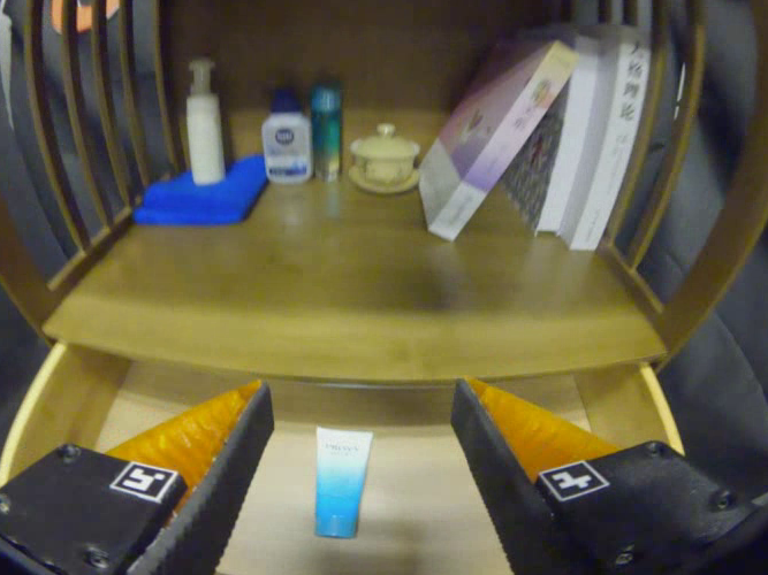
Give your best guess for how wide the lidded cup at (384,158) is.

8 centimeters

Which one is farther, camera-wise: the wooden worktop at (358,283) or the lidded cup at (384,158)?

the lidded cup

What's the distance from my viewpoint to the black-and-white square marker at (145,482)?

6 centimeters

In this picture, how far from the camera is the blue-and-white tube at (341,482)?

23 centimeters

